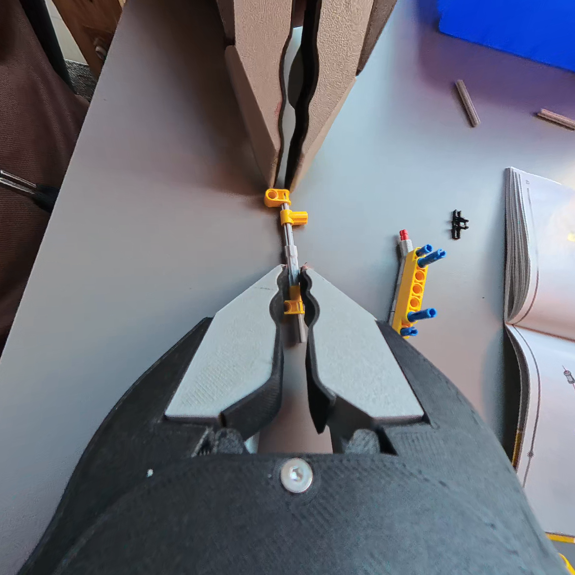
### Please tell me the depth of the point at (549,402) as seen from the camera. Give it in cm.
Approximately 14.3 centimeters.

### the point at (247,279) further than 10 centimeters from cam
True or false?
true

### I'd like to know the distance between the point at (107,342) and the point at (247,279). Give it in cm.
7.6 centimeters

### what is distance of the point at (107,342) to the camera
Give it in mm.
Maybe 134 millimeters.

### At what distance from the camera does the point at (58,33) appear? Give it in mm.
Estimated at 945 millimeters.

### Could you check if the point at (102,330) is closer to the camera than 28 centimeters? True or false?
true

